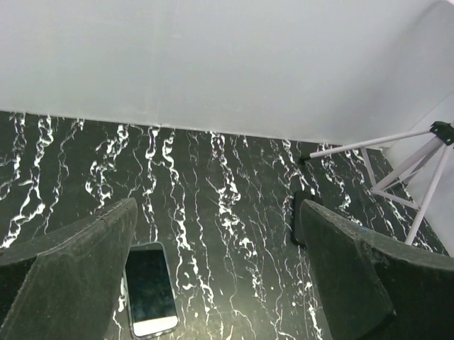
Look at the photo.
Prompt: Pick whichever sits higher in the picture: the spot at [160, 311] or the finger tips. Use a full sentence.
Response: The finger tips are higher in the picture.

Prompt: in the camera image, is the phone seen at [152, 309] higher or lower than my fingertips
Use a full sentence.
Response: The phone seen at [152, 309] is lower in the camera image.

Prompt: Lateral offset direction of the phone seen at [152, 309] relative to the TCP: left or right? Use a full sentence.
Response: In the photo, the phone seen at [152, 309] is found to the left of the gripper.

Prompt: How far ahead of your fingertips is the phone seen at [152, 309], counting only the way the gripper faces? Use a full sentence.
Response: The remaining forward travel before the fingers are even with the phone seen at [152, 309] is 3.2 cm.

